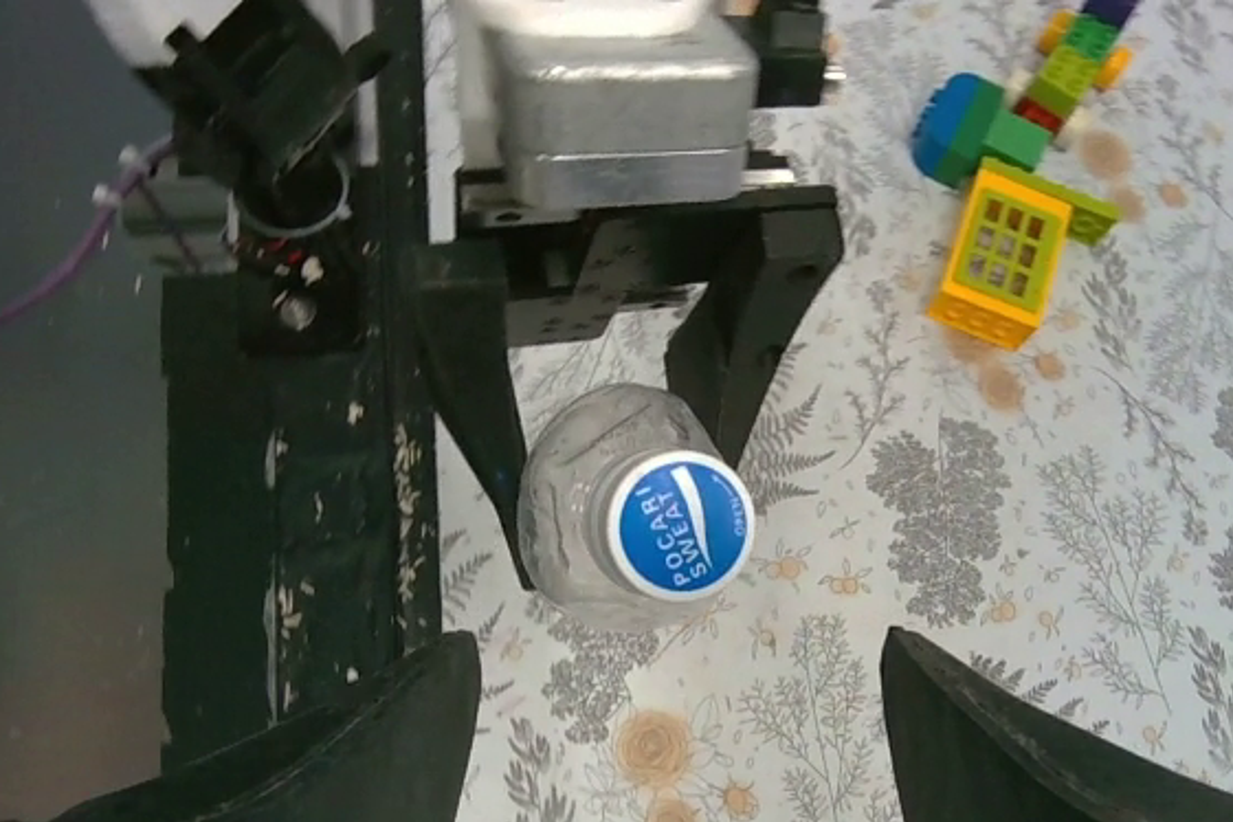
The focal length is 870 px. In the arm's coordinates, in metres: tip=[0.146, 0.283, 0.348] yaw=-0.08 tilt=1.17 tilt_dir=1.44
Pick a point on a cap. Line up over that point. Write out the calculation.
Cap: pixel (680, 517)
Where the gripper would land: (614, 748)
Offset right in the image ~ 0.000 m
Offset up in the image ~ 0.025 m
Image right, in the arm's axes = (cos(yaw), sin(yaw)) = (cos(-0.08), sin(-0.08)) = (0.997, -0.080)
Image up, in the arm's axes = (-sin(yaw), cos(yaw)) = (0.080, 0.997)
Move = offset right * image right + offset up * image up = 0.000 * (0.997, -0.080) + 0.025 * (0.080, 0.997) = (0.002, 0.025) m
Goal = tip + move = (0.146, 0.283) + (0.002, 0.025) = (0.148, 0.308) m
Distance to move = sqrt(0.002**2 + 0.025**2) = 0.025 m
Lined up before the move (within 0.02 m)? 0.025 >= 0.02, so no
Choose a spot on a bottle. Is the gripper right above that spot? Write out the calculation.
Bottle: pixel (636, 521)
Where the gripper would land: (614, 748)
Offset right in the image ~ -0.008 m, ignoring height (the point only appears right of the landing spot because of the viewpoint)
Offset up in the image ~ 0.023 m
Image right, in the arm's axes = (cos(yaw), sin(yaw)) = (cos(-0.08), sin(-0.08)) = (0.997, -0.080)
Image up, in the arm's axes = (-sin(yaw), cos(yaw)) = (0.080, 0.997)
Move = offset right * image right + offset up * image up = -0.008 * (0.997, -0.080) + 0.023 * (0.080, 0.997) = (-0.006, 0.024) m
Goal = tip + move = (0.146, 0.283) + (-0.006, 0.024) = (0.140, 0.307) m
Distance to move = sqrt((-0.006)**2 + 0.024**2) = 0.025 m
Lined up (within 0.02 m)? 0.025 >= 0.02, so no
